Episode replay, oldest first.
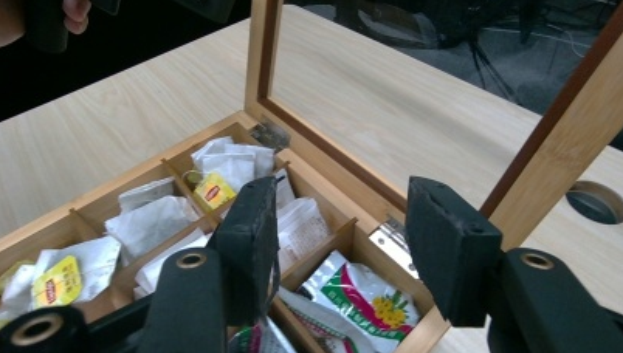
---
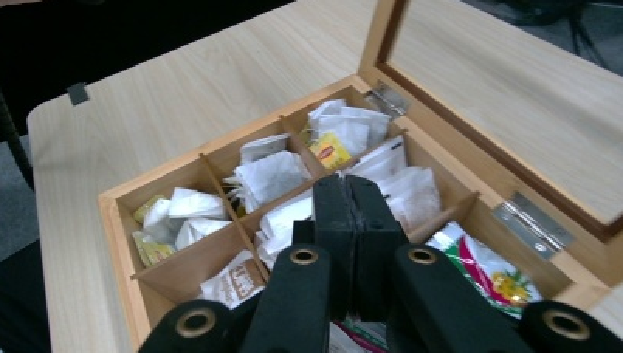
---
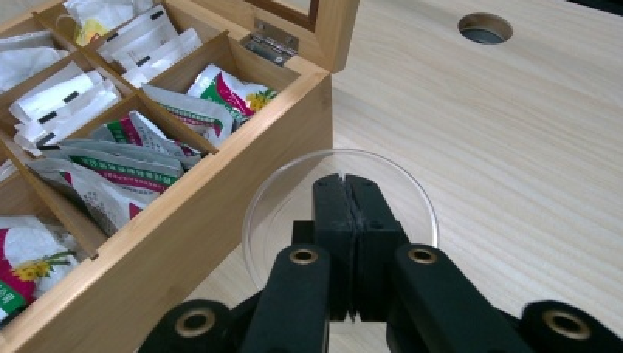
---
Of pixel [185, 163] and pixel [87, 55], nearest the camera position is pixel [185, 163].
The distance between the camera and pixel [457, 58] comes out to 304 millimetres.
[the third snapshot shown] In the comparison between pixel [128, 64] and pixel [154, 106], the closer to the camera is pixel [154, 106].
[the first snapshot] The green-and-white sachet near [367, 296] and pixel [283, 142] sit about 132 millimetres from each other.
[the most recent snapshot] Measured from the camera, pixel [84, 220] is 176 millimetres away.
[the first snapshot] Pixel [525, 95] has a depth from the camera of 1416 millimetres.
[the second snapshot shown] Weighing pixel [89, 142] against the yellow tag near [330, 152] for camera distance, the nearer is the yellow tag near [330, 152].
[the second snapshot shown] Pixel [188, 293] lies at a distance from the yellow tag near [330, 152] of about 149 millimetres.
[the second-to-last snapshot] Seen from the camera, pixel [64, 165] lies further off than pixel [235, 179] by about 106 millimetres.
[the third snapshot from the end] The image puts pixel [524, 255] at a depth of 66 millimetres.
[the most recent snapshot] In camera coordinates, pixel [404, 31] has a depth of 328 millimetres.
